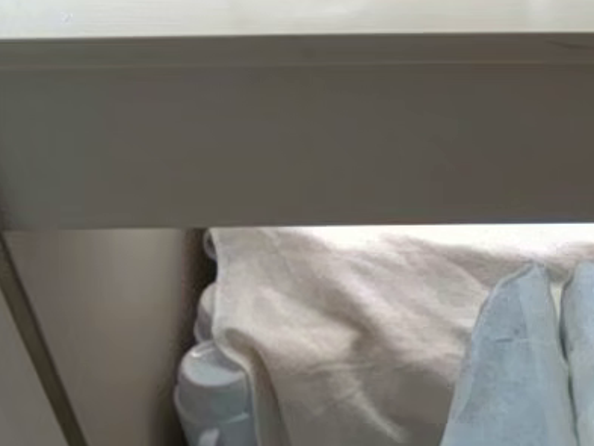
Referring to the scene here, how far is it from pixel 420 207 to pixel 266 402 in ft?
0.98

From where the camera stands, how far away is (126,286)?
0.69 meters

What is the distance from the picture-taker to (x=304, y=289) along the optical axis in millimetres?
771

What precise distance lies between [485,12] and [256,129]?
117 millimetres

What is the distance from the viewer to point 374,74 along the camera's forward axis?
0.45m

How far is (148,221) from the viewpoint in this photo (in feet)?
1.69

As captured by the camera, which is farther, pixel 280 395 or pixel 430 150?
pixel 280 395

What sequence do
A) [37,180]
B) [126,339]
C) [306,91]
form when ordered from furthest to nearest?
1. [126,339]
2. [37,180]
3. [306,91]

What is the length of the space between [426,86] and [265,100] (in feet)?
0.24

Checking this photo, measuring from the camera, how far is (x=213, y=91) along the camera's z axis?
1.514 feet

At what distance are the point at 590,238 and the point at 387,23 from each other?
364mm

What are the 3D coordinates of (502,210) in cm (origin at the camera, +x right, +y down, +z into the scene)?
(10.3, -0.7, 48.0)

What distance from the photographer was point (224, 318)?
0.76 meters

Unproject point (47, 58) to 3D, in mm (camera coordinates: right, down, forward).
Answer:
(-104, -70, 463)

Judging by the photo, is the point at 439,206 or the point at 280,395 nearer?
the point at 439,206

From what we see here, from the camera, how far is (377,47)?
0.44 m

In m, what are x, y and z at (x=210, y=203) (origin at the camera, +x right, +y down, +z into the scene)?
(-0.040, -0.009, 0.503)

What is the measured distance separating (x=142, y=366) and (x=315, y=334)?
12.7 cm

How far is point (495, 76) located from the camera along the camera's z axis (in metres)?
0.44

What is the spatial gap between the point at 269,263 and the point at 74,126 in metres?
0.33

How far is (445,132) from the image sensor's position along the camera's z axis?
0.46 m

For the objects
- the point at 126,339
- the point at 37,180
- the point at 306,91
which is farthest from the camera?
the point at 126,339

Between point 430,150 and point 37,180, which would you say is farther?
point 37,180
